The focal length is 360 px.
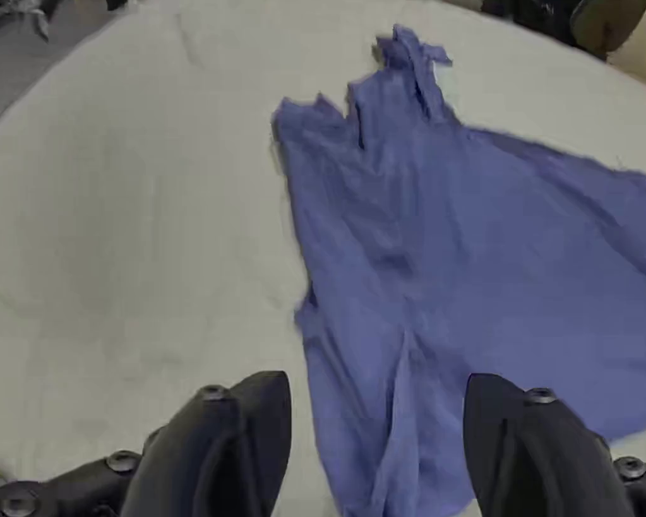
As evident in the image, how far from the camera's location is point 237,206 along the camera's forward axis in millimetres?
320

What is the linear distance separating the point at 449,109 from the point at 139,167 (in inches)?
15.80

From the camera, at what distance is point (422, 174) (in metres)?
0.362

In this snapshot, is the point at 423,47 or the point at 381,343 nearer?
the point at 381,343

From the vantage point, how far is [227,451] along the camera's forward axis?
2.93 inches

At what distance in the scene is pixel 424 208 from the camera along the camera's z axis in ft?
1.108

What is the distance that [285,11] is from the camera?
0.626m

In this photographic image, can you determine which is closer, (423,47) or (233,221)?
(233,221)

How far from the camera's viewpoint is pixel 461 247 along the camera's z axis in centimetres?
31.6

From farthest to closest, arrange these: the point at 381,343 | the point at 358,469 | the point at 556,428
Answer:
the point at 381,343 → the point at 358,469 → the point at 556,428

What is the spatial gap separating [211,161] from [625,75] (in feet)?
4.533

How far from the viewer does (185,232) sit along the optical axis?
29.9cm

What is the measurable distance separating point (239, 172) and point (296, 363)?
0.644 feet

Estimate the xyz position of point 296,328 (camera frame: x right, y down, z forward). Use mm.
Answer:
(-20, 52, 263)

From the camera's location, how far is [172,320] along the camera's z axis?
0.255 meters

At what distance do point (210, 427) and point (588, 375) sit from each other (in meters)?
0.310

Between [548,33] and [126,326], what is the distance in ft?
5.931

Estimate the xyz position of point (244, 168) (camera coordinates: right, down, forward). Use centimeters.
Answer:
(-8.0, -8.7, 34.7)

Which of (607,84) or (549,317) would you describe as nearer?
(549,317)

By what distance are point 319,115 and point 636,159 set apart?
1.910 feet

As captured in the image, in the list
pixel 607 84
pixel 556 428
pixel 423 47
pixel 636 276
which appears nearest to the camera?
pixel 556 428

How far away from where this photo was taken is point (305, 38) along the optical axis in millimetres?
543

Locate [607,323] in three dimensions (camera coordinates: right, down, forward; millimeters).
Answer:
(273, 73, 275)
